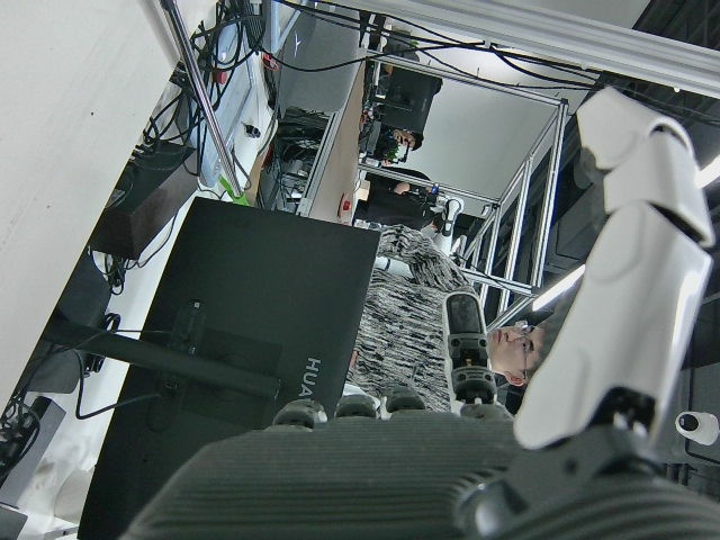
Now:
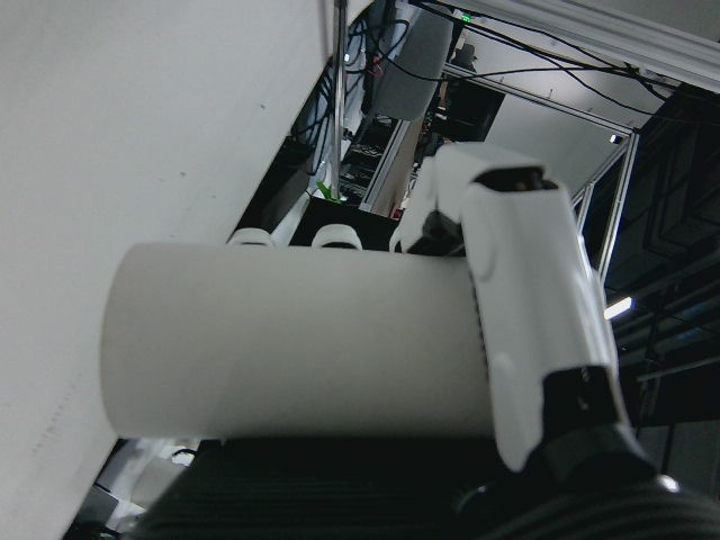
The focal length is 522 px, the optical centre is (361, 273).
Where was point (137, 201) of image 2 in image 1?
out of view
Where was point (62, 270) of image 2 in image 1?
out of view
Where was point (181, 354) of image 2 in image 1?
out of view
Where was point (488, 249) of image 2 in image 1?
moved
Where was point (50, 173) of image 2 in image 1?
out of view
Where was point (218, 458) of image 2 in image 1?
on the gripper
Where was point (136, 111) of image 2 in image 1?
out of view
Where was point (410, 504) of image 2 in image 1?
on the gripper
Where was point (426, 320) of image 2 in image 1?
out of view
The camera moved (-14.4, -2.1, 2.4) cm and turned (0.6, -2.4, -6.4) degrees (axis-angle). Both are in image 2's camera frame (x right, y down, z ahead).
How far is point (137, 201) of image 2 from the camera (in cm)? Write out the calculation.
Same point in image 1: out of view, so can't triangulate
Depth by eye ≈ 39.7 cm
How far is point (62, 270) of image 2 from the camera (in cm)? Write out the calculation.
Same point in image 1: out of view, so can't triangulate
Depth by eye ≈ 34.1 cm
